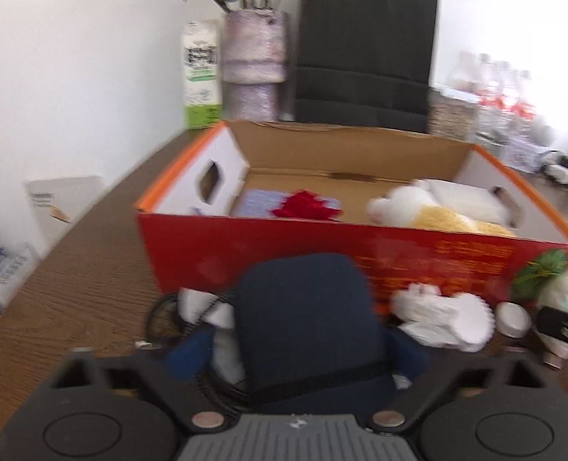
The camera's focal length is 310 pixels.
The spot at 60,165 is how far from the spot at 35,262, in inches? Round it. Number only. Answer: 23
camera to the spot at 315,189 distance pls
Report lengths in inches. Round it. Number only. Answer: 14
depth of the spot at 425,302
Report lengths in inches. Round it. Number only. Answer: 7
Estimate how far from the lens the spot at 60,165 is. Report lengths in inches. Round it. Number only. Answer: 32
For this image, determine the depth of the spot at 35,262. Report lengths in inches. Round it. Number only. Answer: 42
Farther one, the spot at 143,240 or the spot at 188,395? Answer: spot at 143,240
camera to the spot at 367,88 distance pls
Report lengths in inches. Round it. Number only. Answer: 20
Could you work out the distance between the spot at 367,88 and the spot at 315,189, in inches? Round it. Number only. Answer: 11
